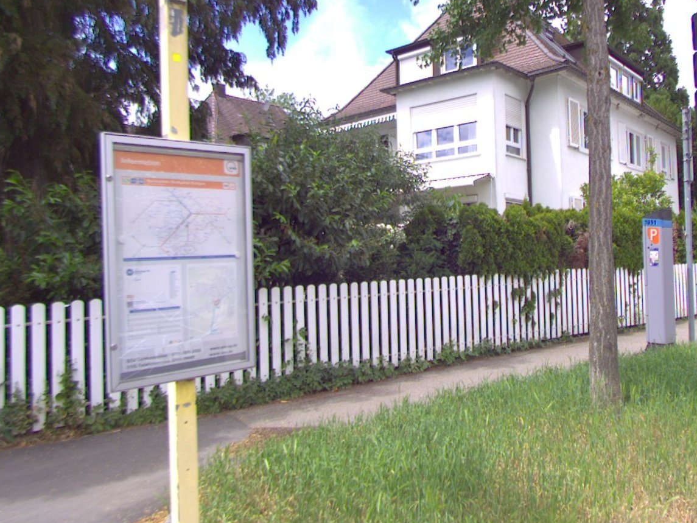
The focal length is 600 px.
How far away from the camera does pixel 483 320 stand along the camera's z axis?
8.15 metres

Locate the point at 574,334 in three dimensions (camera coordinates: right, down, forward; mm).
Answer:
(3539, 1112, 9185)

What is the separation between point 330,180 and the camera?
7675mm

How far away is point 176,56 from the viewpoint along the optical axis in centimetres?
256

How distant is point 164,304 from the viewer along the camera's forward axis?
19.2ft

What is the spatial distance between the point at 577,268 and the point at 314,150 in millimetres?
4584

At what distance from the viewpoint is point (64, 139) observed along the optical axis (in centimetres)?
710

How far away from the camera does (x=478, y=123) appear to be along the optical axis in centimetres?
1683

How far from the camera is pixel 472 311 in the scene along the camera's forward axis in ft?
26.6

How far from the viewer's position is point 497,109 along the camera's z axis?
16525mm

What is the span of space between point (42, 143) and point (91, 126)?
3.57ft

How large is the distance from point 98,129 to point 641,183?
11375 millimetres

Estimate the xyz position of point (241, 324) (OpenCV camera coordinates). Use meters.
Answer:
(-1.04, 0.61, 6.21)

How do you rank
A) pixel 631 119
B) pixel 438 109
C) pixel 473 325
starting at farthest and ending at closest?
1. pixel 631 119
2. pixel 438 109
3. pixel 473 325

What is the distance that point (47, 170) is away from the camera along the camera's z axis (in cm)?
832

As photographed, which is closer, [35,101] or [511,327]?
[35,101]

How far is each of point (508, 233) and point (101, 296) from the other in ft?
17.1

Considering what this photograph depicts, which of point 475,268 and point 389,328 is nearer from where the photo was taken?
point 389,328

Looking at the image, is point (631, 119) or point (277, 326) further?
point (631, 119)

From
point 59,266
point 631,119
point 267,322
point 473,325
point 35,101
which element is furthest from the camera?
point 631,119

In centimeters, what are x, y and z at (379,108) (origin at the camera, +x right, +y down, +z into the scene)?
(113, -523, 2137)

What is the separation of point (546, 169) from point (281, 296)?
1319 cm

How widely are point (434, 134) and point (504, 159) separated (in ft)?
7.90
